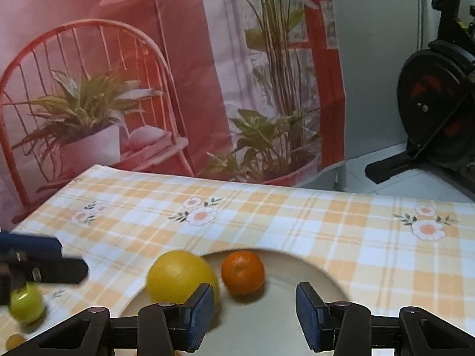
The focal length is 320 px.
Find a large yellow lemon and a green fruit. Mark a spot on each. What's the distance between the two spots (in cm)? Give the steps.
Large yellow lemon: pixel (177, 271), depth ≈ 24.5 cm
Green fruit: pixel (25, 306), depth ≈ 26.7 cm
Offset in the image plane ≈ 19.1 cm
Depth offset = 26.7 - 24.5 = 2.2 cm
Straight-line distance = √(offset in the image plane² + depth offset²) = √(19.1² + 2.2²) = 19.2 cm
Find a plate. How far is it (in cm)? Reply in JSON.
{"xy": [256, 337], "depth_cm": 23.9}
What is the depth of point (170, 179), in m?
0.503
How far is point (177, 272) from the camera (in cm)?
24.5
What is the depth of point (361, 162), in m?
1.378
